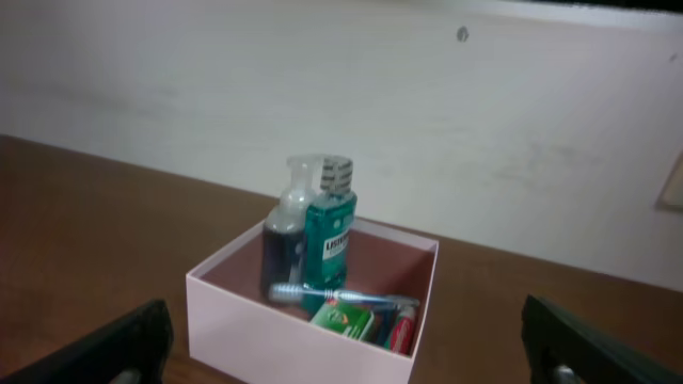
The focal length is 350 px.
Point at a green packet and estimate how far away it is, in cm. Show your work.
Pixel: (347, 319)
Edge pixels: (318, 310), (371, 328)
Apparent size = √((371 − 318)² + (328 − 310)²) = 56 px
Physical size ≈ 5.8 cm
Distance = focal length × physical size ÷ apparent size = 350 × 5.8 ÷ 56 = 36.2 cm
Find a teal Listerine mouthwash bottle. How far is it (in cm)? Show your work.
Pixel: (331, 211)
Edge pixels: (319, 289), (338, 157)
Apparent size = √((338 − 319)² + (289 − 157)²) = 133 px
Physical size ≈ 14.8 cm
Distance = focal length × physical size ÷ apparent size = 350 × 14.8 ÷ 133 = 38.9 cm
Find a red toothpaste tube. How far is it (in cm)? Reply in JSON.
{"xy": [399, 339], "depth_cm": 35.0}
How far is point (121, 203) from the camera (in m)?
0.59
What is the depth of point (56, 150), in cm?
78.0
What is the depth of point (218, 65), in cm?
64.4
